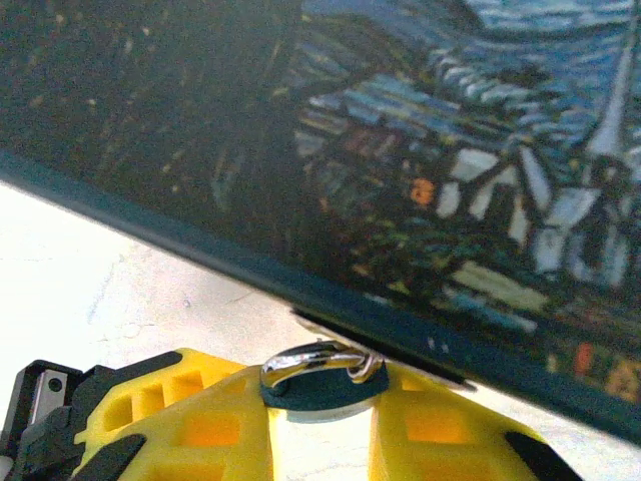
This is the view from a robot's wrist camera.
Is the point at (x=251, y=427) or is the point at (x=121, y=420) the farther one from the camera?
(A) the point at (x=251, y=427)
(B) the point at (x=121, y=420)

B

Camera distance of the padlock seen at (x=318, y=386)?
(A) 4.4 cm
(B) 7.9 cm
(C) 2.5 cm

B

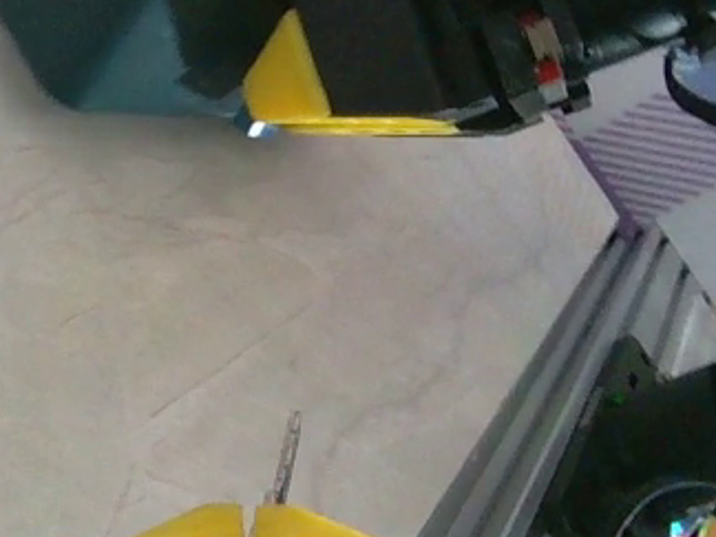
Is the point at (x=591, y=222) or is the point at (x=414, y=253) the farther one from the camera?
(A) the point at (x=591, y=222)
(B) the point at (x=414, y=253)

A

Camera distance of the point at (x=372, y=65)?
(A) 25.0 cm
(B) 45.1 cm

A

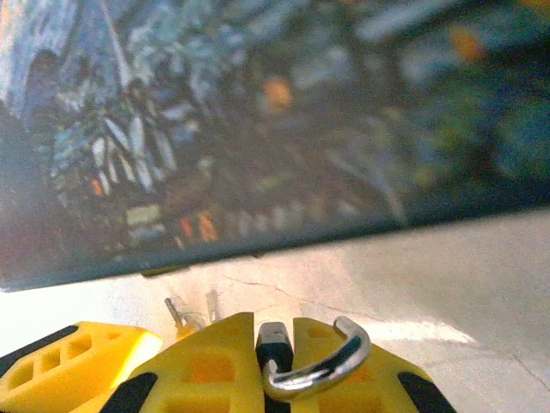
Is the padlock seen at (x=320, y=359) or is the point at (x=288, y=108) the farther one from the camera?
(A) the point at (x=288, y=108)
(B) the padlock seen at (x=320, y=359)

A

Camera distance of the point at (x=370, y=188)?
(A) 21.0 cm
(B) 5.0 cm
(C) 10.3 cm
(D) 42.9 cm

C

